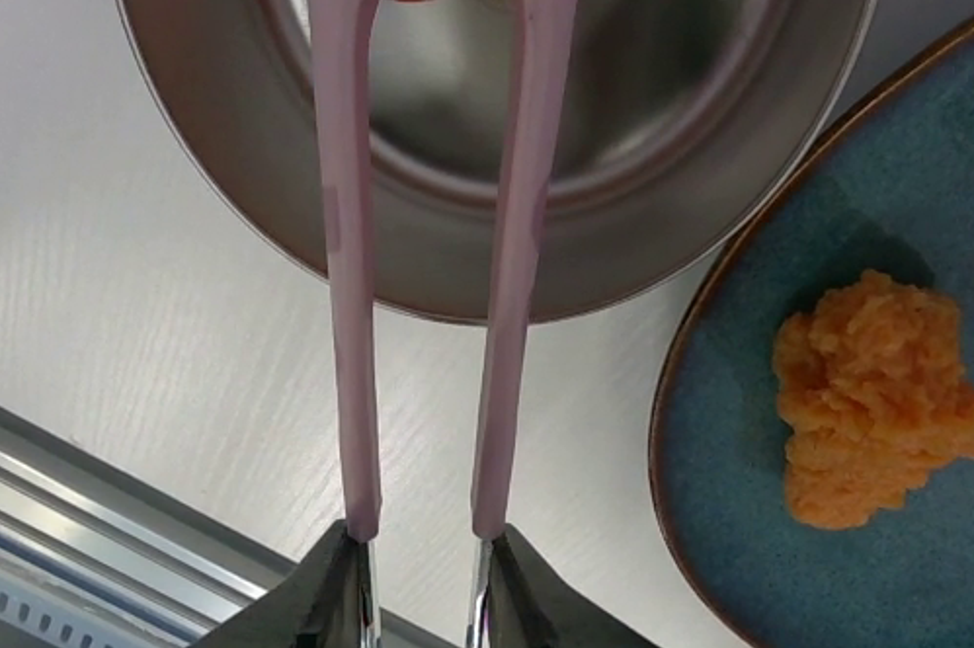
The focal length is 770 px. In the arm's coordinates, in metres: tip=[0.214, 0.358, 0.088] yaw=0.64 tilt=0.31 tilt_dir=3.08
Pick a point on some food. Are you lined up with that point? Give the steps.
Food: at (879, 405)
Where the gripper would land: (495, 333)
Gap right in the picture ≈ 0.081 m
Gap up in the picture ≈ 0.022 m, ignoring height (the point only appears below the landing spot because of the viewpoint)
Picture right, in the arm's axes = (cos(yaw), sin(yaw)) = (cos(0.64), sin(0.64)) = (0.802, 0.597)
Picture up, in the arm's axes = (-sin(yaw), cos(yaw)) = (-0.597, 0.802)
Move = gap right × picture right + gap up × picture up = 0.081 × (0.802, 0.597) + 0.022 × (-0.597, 0.802) = (0.052, 0.066) m
New position = tip + move = (0.214, 0.358) + (0.052, 0.066) = (0.266, 0.424) m
Distance to move = √(0.052² + 0.066²) = 0.084 m
Lined up (within 0.02 m)? 0.084 ≥ 0.02, so no
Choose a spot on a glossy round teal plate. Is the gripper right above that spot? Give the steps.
Glossy round teal plate: at (926, 190)
Where the gripper would land: (495, 333)
Gap right in the picture ≈ 0.086 m
Gap up in the picture ≈ 0.053 m
Picture right, in the arm's axes = (cos(yaw), sin(yaw)) = (cos(0.64), sin(0.64)) = (0.802, 0.597)
Picture up, in the arm's axes = (-sin(yaw), cos(yaw)) = (-0.597, 0.802)
Move = gap right × picture right + gap up × picture up = 0.086 × (0.802, 0.597) + 0.053 × (-0.597, 0.802) = (0.037, 0.094) m
New position = tip + move = (0.214, 0.358) + (0.037, 0.094) = (0.251, 0.452) m
Distance to move = √(0.037² + 0.094²) = 0.101 m
Lined up (within 0.02 m)? 0.101 ≥ 0.02, so no
